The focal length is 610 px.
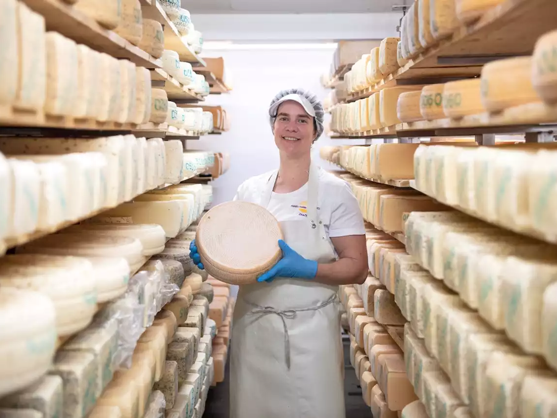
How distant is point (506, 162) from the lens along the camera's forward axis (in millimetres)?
1514

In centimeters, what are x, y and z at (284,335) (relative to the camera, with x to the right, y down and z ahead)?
(3, 54, 259)

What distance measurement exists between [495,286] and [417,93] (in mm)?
1440

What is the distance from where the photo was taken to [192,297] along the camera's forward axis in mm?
3637

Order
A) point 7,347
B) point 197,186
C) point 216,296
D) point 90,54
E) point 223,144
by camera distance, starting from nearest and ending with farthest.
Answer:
point 7,347
point 90,54
point 197,186
point 216,296
point 223,144

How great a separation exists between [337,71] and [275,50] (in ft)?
4.72

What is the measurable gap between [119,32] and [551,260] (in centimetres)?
156

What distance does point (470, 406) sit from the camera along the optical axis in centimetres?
174

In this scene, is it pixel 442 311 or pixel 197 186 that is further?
pixel 197 186

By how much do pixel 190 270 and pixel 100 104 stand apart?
1657 millimetres

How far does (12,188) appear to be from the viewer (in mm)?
1128

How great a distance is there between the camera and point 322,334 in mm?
2625

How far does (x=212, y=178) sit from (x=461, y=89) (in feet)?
12.4

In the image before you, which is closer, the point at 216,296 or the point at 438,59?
the point at 438,59

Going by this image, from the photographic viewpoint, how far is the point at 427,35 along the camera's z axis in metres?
2.37

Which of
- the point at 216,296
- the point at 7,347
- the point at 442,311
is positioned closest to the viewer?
the point at 7,347

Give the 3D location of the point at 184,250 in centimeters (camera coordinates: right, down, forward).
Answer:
(-48, 21, 315)

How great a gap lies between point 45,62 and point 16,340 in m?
0.62

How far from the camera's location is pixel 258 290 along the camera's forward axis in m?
2.64

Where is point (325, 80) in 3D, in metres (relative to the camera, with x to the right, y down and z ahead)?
(0.51, -1.40, 6.68)

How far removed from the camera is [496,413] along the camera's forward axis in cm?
153

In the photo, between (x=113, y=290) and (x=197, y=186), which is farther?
(x=197, y=186)

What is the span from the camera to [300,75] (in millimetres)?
6960
